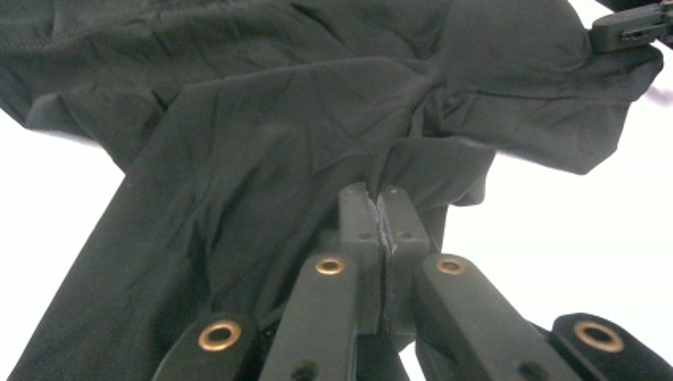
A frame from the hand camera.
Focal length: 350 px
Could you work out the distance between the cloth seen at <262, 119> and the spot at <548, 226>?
Just about 177 mm.

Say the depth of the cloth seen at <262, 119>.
Roughly 170 mm.

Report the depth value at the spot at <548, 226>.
206 mm.

